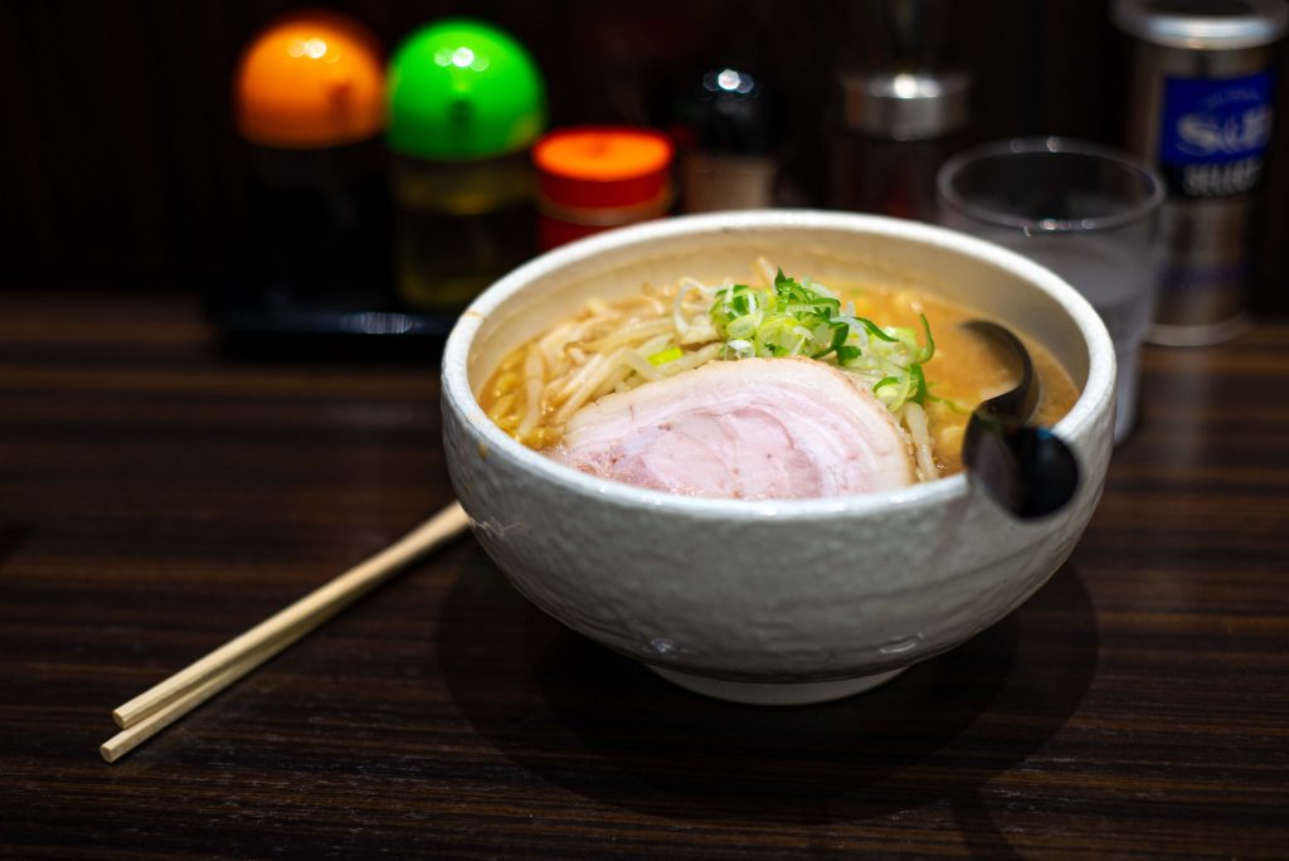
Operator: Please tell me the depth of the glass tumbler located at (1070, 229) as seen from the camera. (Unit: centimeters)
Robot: 70.2 cm.
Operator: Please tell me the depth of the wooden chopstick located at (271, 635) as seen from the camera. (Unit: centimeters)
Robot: 63.1 cm.
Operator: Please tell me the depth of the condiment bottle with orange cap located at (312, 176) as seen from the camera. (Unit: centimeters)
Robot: 80.6 cm.
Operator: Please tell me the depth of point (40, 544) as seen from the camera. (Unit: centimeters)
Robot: 69.4 cm.
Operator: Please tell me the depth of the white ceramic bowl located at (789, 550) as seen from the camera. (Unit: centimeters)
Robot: 53.2 cm.
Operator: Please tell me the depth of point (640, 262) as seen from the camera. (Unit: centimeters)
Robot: 66.6 cm.
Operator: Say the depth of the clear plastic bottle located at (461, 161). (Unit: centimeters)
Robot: 79.6 cm.
